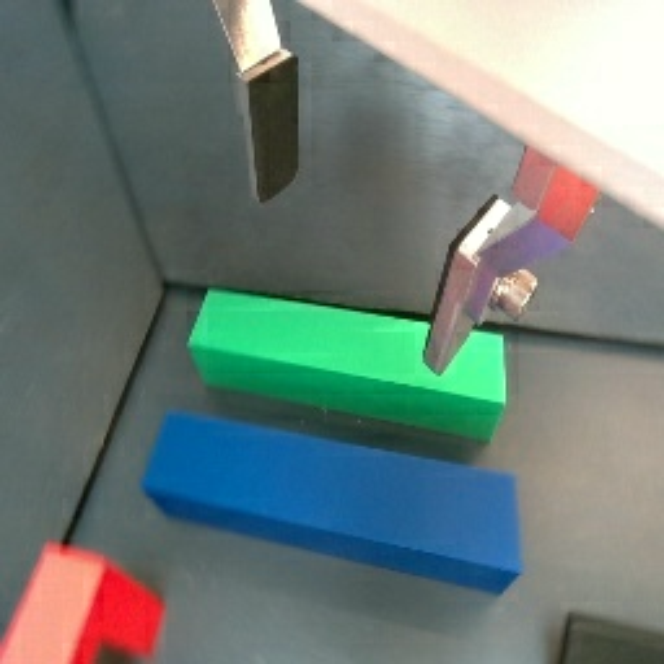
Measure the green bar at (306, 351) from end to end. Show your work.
Actual size ≈ 19.7 cm
Edge pixels: (195, 329), (505, 391)
Size in the image = √((505 − 195)² + (391 − 329)²) = 316 px
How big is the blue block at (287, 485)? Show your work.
Actual size ≈ 19.4 cm
Edge pixels: (154, 456), (516, 536)
Size in the image = √((516 − 154)² + (536 − 456)²) = 371 px
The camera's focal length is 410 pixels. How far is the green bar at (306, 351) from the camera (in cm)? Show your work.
Depth = focal length × actual size ÷ size in the image = 410 × 19.7 ÷ 316 = 25.6 cm
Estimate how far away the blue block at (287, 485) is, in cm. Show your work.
Depth = focal length × actual size ÷ size in the image = 410 × 19.4 ÷ 371 = 21.4 cm
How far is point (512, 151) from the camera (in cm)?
27.6
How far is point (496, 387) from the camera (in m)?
0.235
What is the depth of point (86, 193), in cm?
30.1
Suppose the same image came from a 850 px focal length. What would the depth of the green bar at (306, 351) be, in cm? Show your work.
Depth = focal length × actual size ÷ size in the image = 850 × 19.7 ÷ 316 = 53.0 cm
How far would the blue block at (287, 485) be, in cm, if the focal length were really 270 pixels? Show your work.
Depth = focal length × actual size ÷ size in the image = 270 × 19.4 ÷ 371 = 14.1 cm
